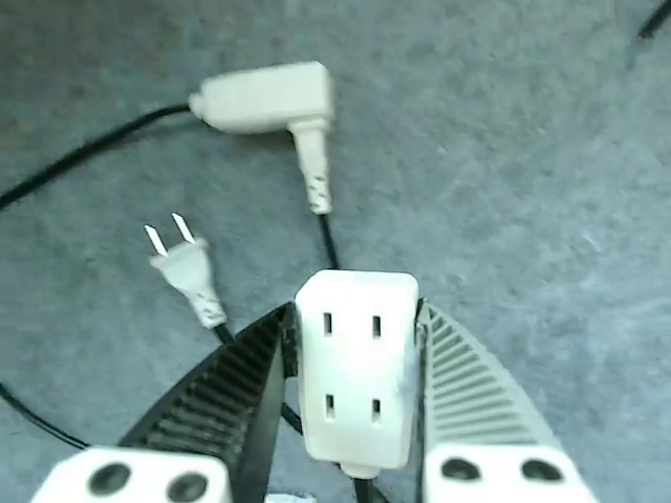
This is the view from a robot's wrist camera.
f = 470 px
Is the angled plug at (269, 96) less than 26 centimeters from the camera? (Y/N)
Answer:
Y
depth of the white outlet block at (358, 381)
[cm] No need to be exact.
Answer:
about 13 centimeters
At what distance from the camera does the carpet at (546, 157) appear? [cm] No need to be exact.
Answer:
about 20 centimeters
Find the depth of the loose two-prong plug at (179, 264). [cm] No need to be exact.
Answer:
about 21 centimeters
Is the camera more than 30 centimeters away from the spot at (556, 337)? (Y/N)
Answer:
N
